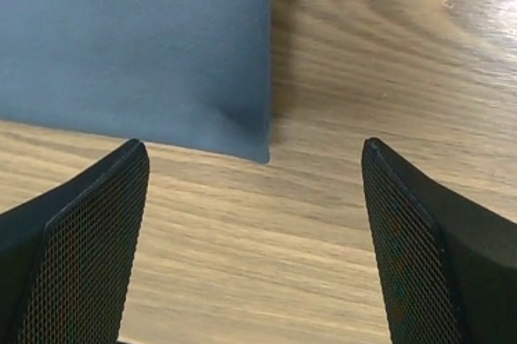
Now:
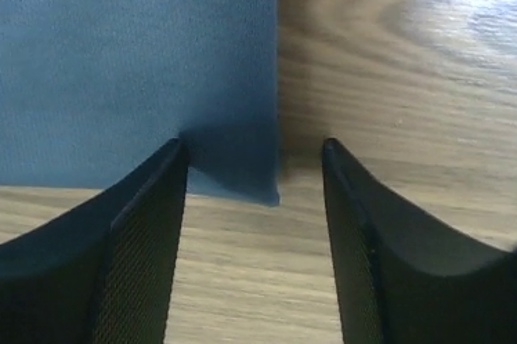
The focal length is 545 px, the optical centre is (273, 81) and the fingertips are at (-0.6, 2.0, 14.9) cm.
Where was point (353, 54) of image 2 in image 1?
[344, 31]
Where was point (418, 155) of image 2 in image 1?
[400, 127]
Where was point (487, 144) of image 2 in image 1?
[462, 120]
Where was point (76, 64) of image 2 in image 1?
[104, 25]
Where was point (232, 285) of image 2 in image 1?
[235, 243]
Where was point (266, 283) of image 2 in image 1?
[264, 243]
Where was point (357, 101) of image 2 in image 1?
[346, 73]
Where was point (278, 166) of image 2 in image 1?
[270, 130]
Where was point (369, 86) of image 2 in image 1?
[357, 60]
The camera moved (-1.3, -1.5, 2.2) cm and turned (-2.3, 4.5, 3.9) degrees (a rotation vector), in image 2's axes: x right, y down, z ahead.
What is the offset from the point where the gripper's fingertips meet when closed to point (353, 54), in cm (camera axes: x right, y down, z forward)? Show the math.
Same point in image 1: (344, 31)
Lens distortion: small
Corrected for the turn = (344, 31) rotated by (2.3, -4.5, -3.9) degrees = (297, 6)
Parallax in x = 297 − 353 = -56 px
Pixels from centre = 297 − 273 = 24 px
Depth = (focal length × move right − pixels from centre × move ahead) ÷ parallax = (545 × (-1.3) − 24 × 2.2) ÷ (-56) = (-708.5 − 52.8) ÷ (-56) = -761.3 ÷ (-56) = 13.6 cm
Right of the camera = (x − centre x) × depth ÷ focal length = (353 − 273) × 13.6 ÷ 545 = 2.0 cm
Down from the camera = (y − centre y) × depth ÷ focal length = (54 − 81) × 13.6 ÷ 545 = -0.7 cm
From the fingertips = (right, down, depth) − fingertips = (2.0, -0.7, 13.6) − (-0.6, 2.0, 14.9) = (2.6, -2.7, -1.3) cm
Would the fingertips close on that exact spot? no
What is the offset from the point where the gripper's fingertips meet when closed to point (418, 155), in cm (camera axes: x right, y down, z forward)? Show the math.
Same point in image 1: (400, 127)
Lens distortion: small
Corrected for the turn = (400, 127) rotated by (2.3, -4.5, -3.9) degrees = (357, 97)
Parallax in x = 357 − 418 = -61 px
Pixels from centre = 357 − 273 = 84 px
Depth = (focal length × move right − pixels from centre × move ahead) ÷ parallax = (545 × (-1.3) − 84 × 2.2) ÷ (-61) = (-708.5 − 184.8) ÷ (-61) = -893.3 ÷ (-61) = 14.6 cm
Right of the camera = (x − centre x) × depth ÷ focal length = (418 − 273) × 14.6 ÷ 545 = 3.9 cm
Down from the camera = (y − centre y) × depth ÷ focal length = (155 − 81) × 14.6 ÷ 545 = 2.0 cm
From the fingertips = (right, down, depth) − fingertips = (3.9, 2.0, 14.6) − (-0.6, 2.0, 14.9) = (4.5, 0.0, -0.3) cm
Would the fingertips close on that exact spot? maybe
